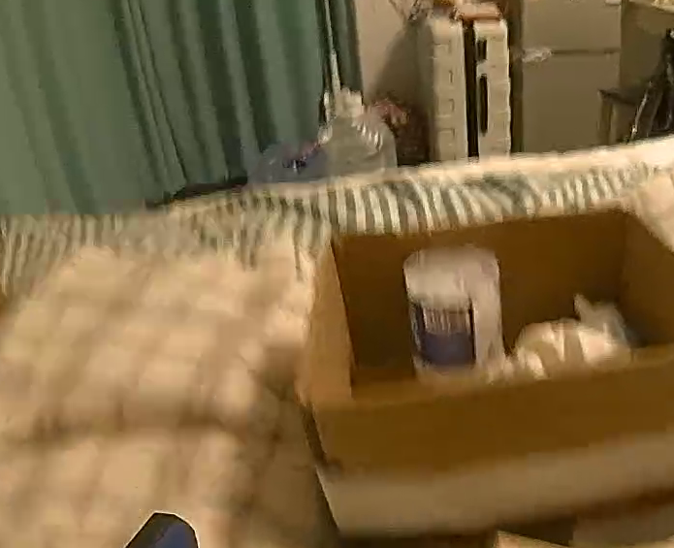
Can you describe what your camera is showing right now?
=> I see a slightly blurry view of a room with an open cardboard box on a checked fabric surface, a few items inside the box, and green curtains in the background.
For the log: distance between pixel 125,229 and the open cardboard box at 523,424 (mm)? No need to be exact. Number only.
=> 543
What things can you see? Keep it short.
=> Cardboard box, white container with a blue label, crumpled white item, checked fabric, striped fabric, green curtains, large clear bottle, white suitcase-like case.
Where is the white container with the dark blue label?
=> It is inside the open cardboard box.
